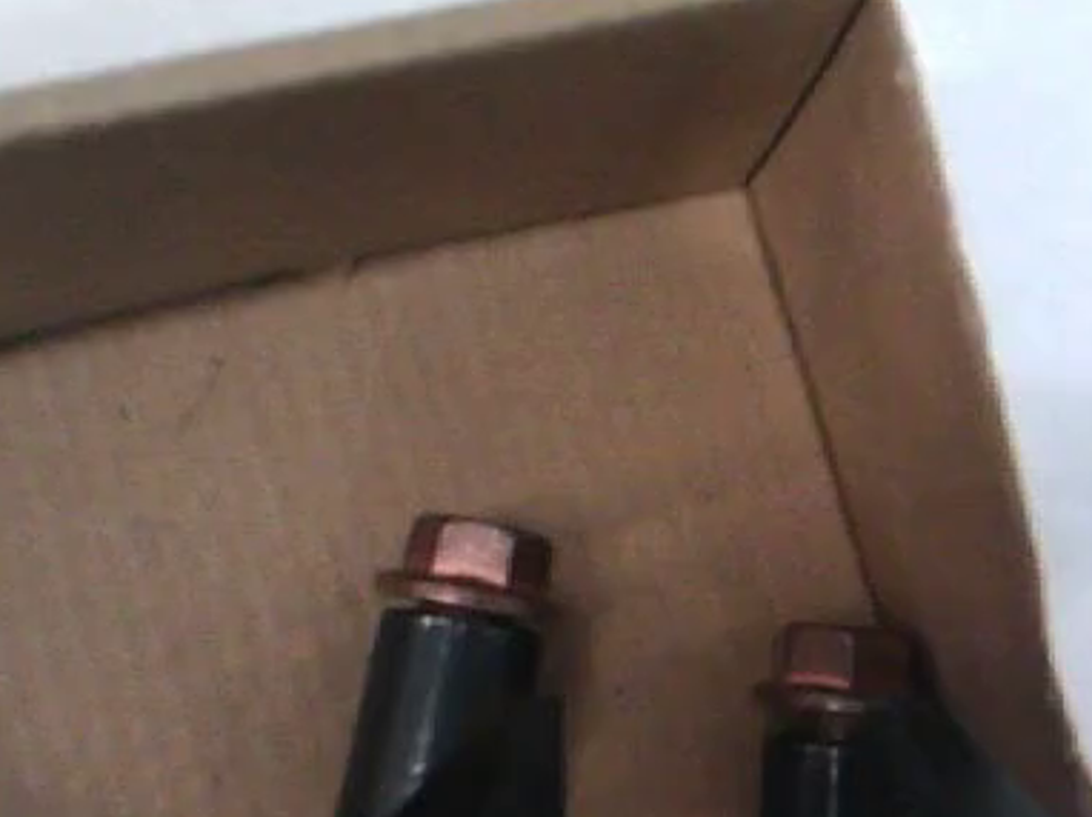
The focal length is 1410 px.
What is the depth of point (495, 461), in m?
0.170
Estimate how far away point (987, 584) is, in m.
0.139
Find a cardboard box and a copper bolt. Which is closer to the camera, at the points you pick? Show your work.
Cardboard box: at (590, 267), depth ≈ 17.7 cm
Copper bolt: at (461, 561), depth ≈ 14.8 cm
Depths: 14.8 < 17.7
Closer to the camera: copper bolt
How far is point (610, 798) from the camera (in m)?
0.165
